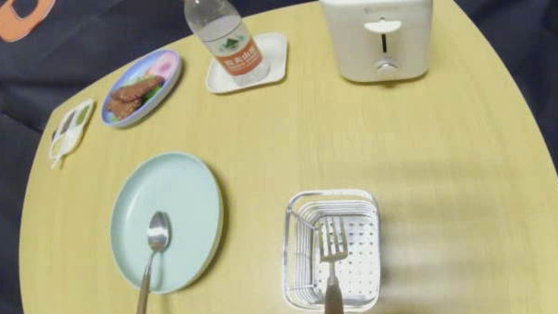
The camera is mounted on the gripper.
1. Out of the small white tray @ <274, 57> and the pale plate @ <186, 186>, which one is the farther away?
The small white tray
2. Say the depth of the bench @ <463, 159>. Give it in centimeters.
30.5 cm
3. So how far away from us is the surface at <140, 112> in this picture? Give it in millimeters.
493 mm
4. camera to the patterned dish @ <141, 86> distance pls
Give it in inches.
20.9 in
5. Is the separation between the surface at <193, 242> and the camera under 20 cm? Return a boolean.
False
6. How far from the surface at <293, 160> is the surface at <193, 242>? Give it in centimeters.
17.1 cm
